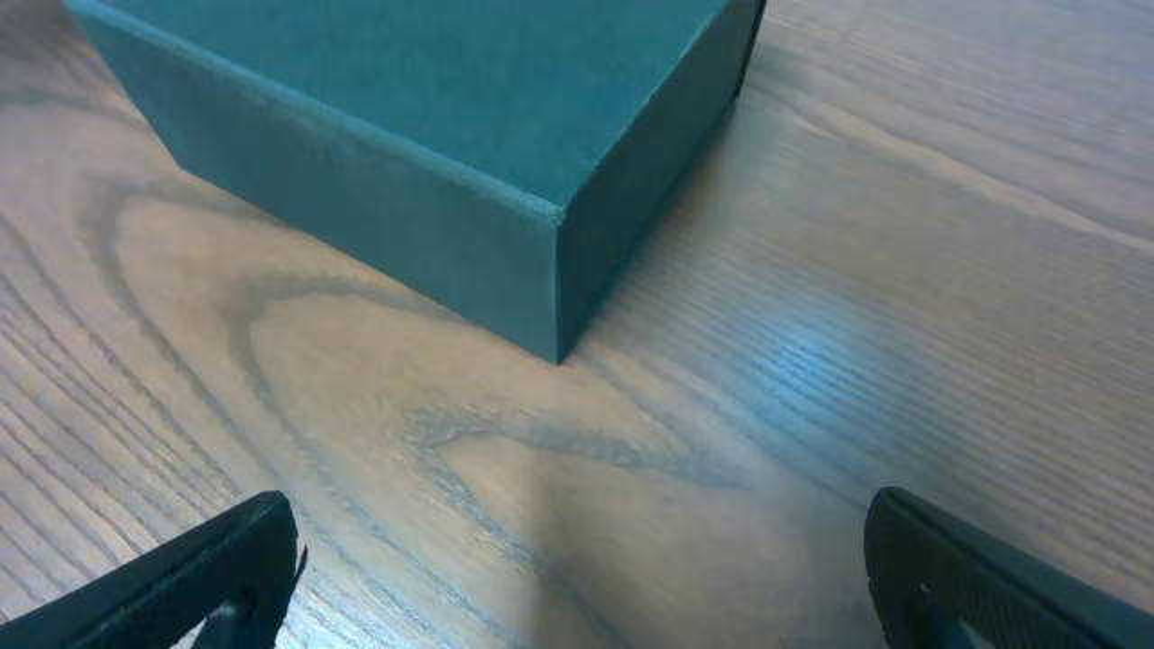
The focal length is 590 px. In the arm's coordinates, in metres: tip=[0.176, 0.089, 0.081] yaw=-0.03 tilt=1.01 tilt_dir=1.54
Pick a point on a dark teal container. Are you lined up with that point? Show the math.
Dark teal container: pixel (466, 134)
Where the gripper would land, going straight down: (571, 614)
Gap right in the image ≈ -0.029 m
Gap up in the image ≈ 0.110 m
Image right, in the arm's axes = (cos(yaw), sin(yaw)) = (cos(-0.03), sin(-0.03)) = (1.000, -0.030)
Image up, in the arm's axes = (-sin(yaw), cos(yaw)) = (0.030, 1.000)
Move = gap right × image right + gap up × image up = -0.029 × (1.000, -0.030) + 0.110 × (0.030, 1.000) = (-0.026, 0.111) m
New position = tip + move = (0.176, 0.089) + (-0.026, 0.111) = (0.150, 0.200) m
Distance to move = √((-0.026)² + 0.111²) = 0.114 m
Lined up (within 0.02 m)? 0.114 ≥ 0.02, so no
